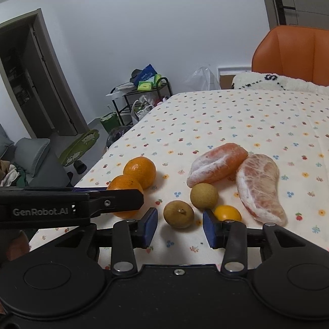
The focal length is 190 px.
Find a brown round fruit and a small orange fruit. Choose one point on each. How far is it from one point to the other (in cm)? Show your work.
Brown round fruit: at (179, 214), depth: about 16.1 cm
Small orange fruit: at (228, 213), depth: about 14.8 cm
Gap across the image: about 4.0 cm
Depth gap = 16.1 - 14.8 = 1.3 cm
Total distance = sqrt(gap across the image^2 + depth gap^2) = sqrt(4.0^2 + 1.3^2) = 4.2 cm
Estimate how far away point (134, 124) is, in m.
1.73
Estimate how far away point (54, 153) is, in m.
1.29
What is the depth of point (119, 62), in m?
1.79
